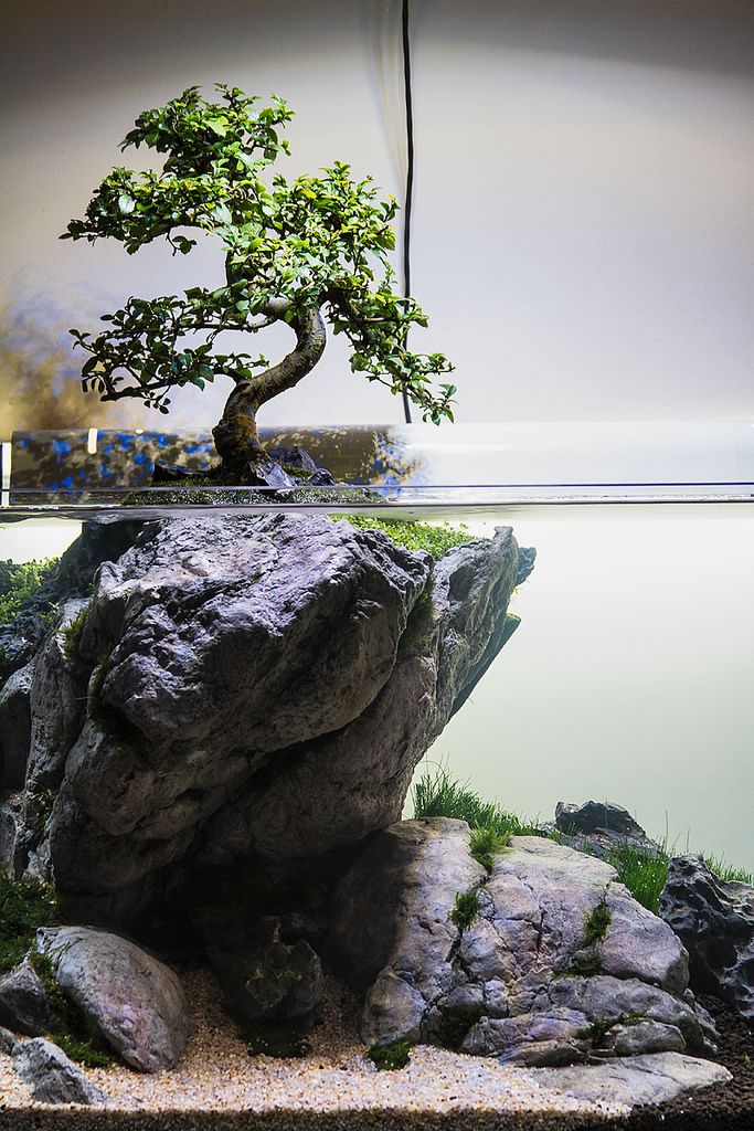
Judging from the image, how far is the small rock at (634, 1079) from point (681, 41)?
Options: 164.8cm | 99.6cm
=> 99.6cm
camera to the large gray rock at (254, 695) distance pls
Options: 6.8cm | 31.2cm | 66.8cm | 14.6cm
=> 66.8cm
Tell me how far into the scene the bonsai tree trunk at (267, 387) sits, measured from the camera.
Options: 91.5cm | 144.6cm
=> 91.5cm
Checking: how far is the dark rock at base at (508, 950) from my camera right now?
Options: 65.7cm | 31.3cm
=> 65.7cm
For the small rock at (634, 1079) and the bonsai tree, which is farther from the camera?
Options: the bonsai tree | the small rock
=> the bonsai tree
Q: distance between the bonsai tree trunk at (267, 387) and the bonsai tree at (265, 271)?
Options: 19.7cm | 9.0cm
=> 9.0cm
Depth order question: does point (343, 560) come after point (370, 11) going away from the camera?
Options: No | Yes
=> No
